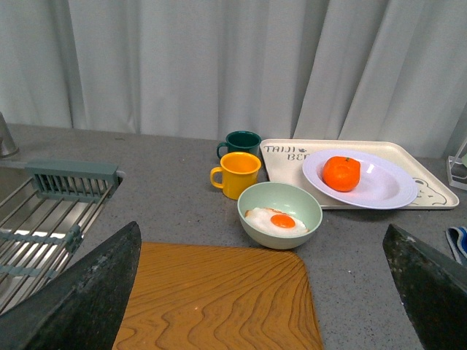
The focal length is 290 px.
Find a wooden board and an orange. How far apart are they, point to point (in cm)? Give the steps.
Wooden board: at (220, 299), depth ≈ 37.1 cm
Orange: at (342, 174), depth ≈ 56.6 cm
Gap in the image plane ≈ 28.2 cm
Depth gap = 56.6 - 37.1 = 19.5 cm
Distance = sqrt(gap in the image plane^2 + depth gap^2) = sqrt(28.2^2 + 19.5^2) = 34.3 cm
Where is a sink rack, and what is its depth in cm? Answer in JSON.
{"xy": [44, 211], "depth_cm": 60.6}
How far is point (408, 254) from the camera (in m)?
0.086
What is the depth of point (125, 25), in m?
0.643
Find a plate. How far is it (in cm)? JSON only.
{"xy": [387, 189], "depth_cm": 60.6}
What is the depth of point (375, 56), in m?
0.627
